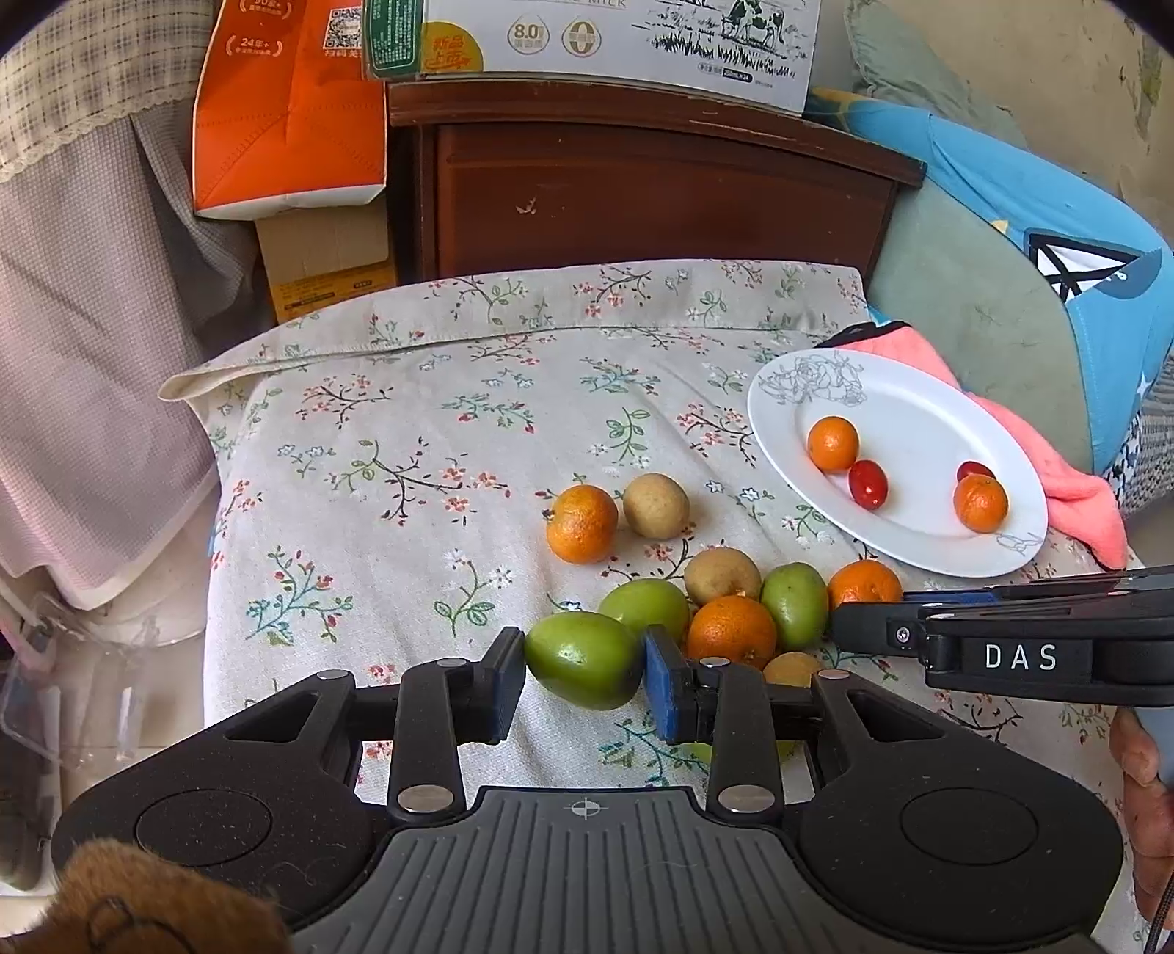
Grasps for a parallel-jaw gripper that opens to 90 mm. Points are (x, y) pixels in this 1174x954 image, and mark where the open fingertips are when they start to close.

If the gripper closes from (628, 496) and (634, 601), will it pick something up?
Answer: No

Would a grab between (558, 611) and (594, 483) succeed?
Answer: Yes

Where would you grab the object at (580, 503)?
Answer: [[517, 535], [640, 547]]

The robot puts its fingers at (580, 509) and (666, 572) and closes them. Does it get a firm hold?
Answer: No

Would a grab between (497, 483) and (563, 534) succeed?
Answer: No

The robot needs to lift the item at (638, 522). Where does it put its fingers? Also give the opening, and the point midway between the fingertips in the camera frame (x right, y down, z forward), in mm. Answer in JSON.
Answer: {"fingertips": [[616, 495], [690, 547]], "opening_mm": 42, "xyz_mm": [27, 6, 234]}

